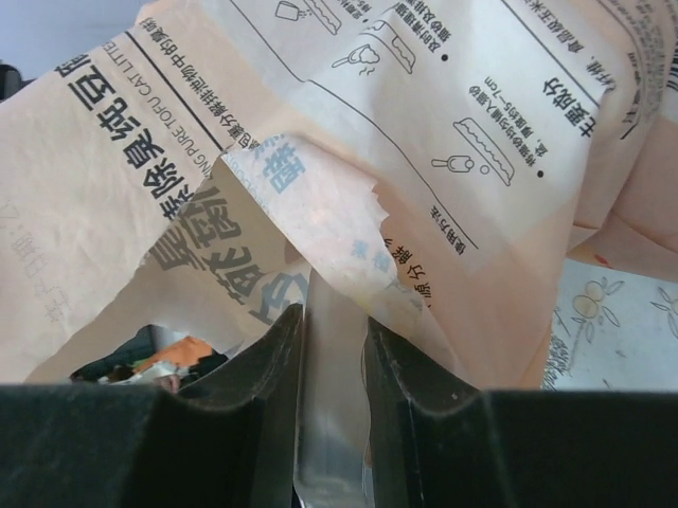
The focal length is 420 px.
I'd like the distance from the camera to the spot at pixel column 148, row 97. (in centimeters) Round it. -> 13 centimeters.
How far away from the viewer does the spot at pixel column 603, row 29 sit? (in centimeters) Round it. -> Around 11 centimeters.
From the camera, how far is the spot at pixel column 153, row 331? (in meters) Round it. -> 2.19 meters or so.
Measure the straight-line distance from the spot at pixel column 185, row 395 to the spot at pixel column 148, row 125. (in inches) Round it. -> Looks like 4 inches.
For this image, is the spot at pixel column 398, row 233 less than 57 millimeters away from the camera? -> no
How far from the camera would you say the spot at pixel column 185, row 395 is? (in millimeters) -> Its depth is about 70 millimeters.
